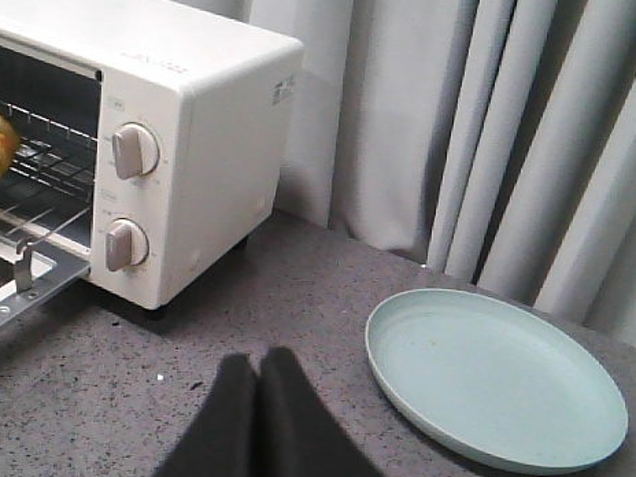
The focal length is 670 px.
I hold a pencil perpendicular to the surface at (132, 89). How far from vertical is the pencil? 85 degrees
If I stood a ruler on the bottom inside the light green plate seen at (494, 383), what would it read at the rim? 22 millimeters
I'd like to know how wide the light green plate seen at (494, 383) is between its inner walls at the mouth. 193 millimeters
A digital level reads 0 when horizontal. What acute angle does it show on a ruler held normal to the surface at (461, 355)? 89 degrees
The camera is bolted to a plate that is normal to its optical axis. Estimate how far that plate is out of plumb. 29 degrees
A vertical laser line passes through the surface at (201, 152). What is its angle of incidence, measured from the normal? 90 degrees
